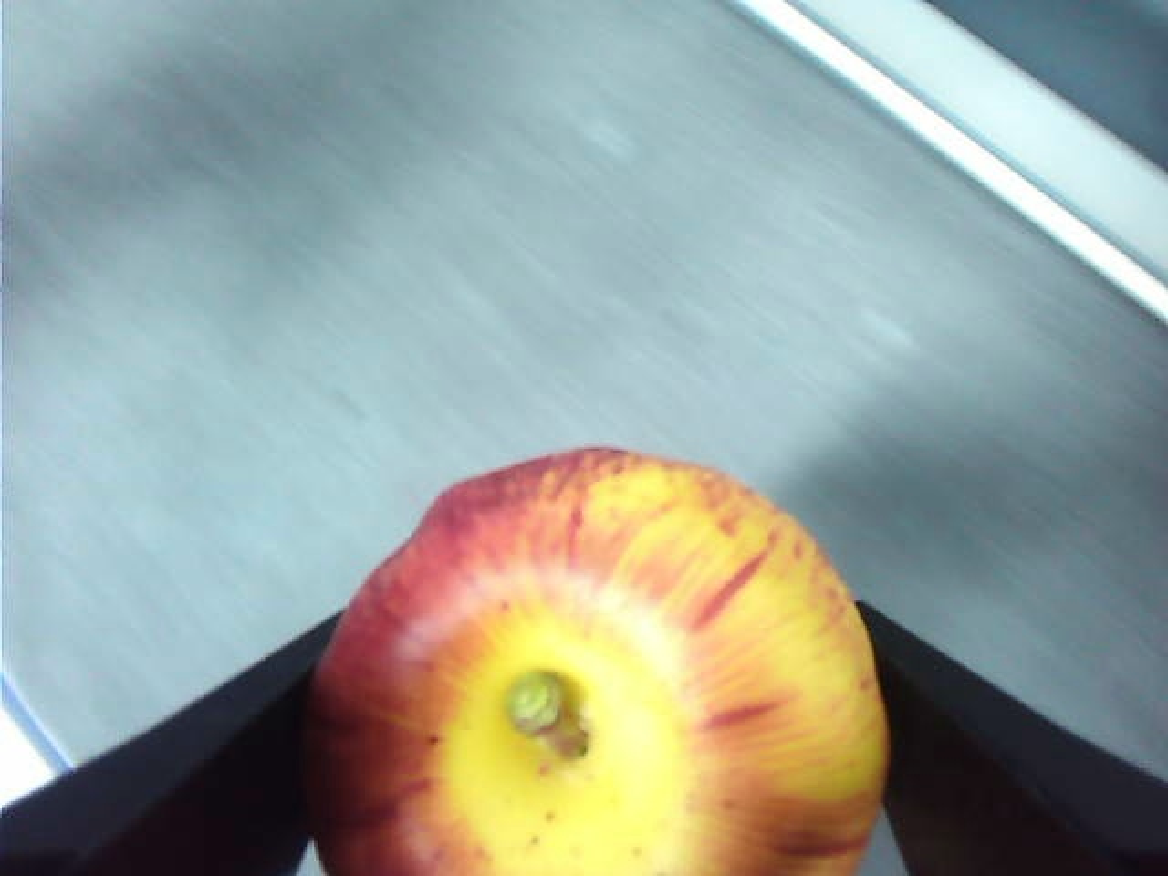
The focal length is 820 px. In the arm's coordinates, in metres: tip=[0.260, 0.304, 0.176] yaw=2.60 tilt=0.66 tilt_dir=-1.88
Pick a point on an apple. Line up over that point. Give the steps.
Apple: at (599, 670)
Spot straight below the gripper: (605, 633)
Error right in the image ≈ 0.007 m
Error up in the image ≈ -0.005 m
Image right, in the arm's axes = (cos(yaw), sin(yaw)) = (cos(2.60), sin(2.60)) = (-0.857, 0.516)
Image up, in the arm's axes = (-sin(yaw), cos(yaw)) = (-0.516, -0.857)
Move = error right · image right + error up · image up = 0.007 · (-0.857, 0.516) + (-0.005) · (-0.516, -0.857) = (-0.003, 0.008) m
New position = tip + move = (0.260, 0.304) + (-0.003, 0.008) = (0.257, 0.312) m
Distance to move = √((-0.003)² + 0.008²) = 0.009 m
Lined up before the move (within 0.02 m)? 0.009 < 0.02, so yes
